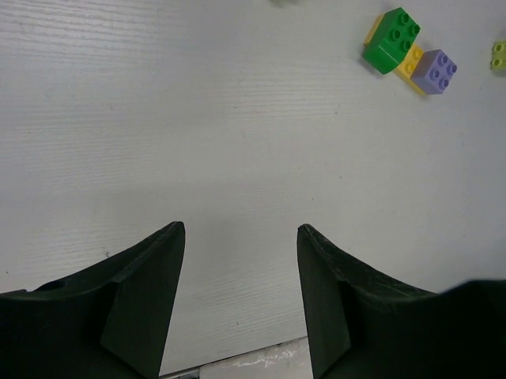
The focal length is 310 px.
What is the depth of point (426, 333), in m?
0.044
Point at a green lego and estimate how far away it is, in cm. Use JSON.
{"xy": [389, 46], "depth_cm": 28.2}
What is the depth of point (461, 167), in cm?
39.0
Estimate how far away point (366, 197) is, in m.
0.349
